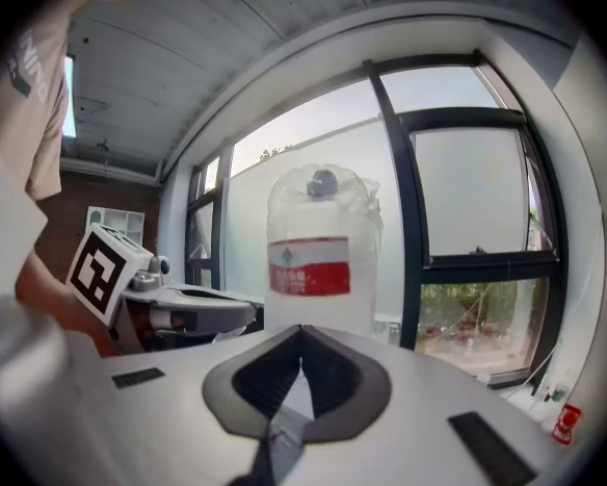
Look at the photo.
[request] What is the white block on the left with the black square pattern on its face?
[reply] A visual tracking marker
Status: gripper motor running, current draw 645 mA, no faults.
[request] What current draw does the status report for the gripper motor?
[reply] The gripper motor is drawing 645 mA.
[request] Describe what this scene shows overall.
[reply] A gripper with dark jaws points toward a large translucent container with a red and white label, standing in front of big dark-framed windows. On the left, part of a person is visible beside a white block with a black and white marker pattern and another pale device. The room has a grey ceiling and a brown wall at the back.
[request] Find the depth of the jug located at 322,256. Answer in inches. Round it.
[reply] 10
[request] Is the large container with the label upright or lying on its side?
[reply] Upright
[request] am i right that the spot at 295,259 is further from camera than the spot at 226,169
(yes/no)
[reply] No
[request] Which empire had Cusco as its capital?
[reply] The Inca Empire
